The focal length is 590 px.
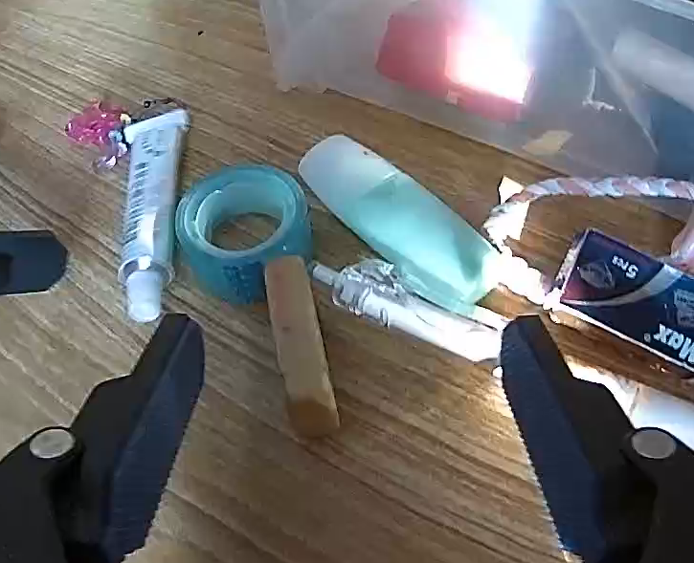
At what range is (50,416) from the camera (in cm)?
14.9

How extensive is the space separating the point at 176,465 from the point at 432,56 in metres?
0.14

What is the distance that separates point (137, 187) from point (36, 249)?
1.65 inches

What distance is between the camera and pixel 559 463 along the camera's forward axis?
85 millimetres

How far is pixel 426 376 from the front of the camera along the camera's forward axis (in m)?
0.15

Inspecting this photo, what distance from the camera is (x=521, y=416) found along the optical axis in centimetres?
10.5

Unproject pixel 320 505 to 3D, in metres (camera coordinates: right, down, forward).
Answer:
(-0.006, 0.054, 0.133)

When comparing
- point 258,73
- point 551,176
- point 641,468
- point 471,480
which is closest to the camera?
point 641,468

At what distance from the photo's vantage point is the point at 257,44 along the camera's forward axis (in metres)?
0.24

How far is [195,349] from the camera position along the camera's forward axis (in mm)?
113

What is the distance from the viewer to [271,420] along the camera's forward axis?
14.7 cm

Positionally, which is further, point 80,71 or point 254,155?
point 80,71

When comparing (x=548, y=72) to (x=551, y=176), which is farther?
(x=551, y=176)

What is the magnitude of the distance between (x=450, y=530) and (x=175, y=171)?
138 mm

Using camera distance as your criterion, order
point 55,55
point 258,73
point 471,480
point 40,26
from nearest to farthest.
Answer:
point 471,480
point 258,73
point 55,55
point 40,26

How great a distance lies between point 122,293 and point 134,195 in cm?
3.2

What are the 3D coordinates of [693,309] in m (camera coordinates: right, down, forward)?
(0.094, 0.011, 0.142)

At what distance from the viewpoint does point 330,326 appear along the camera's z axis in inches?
6.36

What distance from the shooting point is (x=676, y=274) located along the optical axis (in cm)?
14.6

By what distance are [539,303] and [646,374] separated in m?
0.04

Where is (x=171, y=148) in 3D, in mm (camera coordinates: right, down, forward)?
(-61, -45, 193)

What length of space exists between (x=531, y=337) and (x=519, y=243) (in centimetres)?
7.1

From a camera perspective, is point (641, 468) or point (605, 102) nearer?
point (641, 468)
